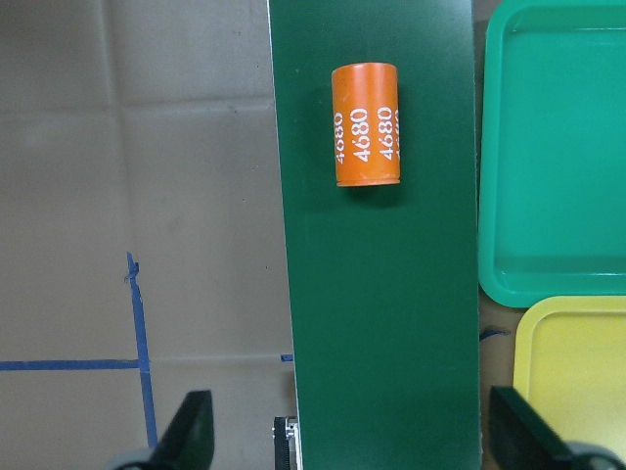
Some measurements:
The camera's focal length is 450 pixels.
**Question:** How much higher or lower than the tool line is the orange cylinder located at 366,122, as seen by the wrist camera, in centimetres? Digits only. Use signs: + is up.
**Answer:** 12

**Question:** How far in front of the end effector tip, along its axis, is the orange cylinder located at 366,122, in centimetres? Digits only.
**Answer:** 15

**Question:** How far to the left or right of where the gripper is pointing is the orange cylinder located at 366,122, in centimetres? Digits only. Positive means right.
**Answer:** 2

